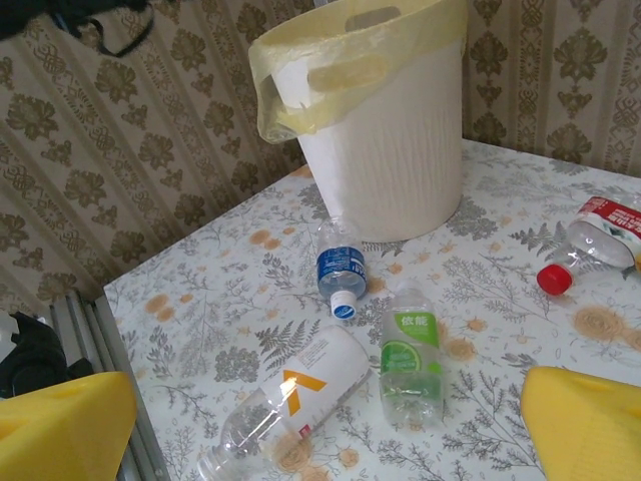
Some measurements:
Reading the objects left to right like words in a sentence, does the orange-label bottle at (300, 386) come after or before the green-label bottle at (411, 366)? Before.
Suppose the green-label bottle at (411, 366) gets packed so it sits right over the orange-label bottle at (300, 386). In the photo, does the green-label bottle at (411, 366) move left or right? Left.
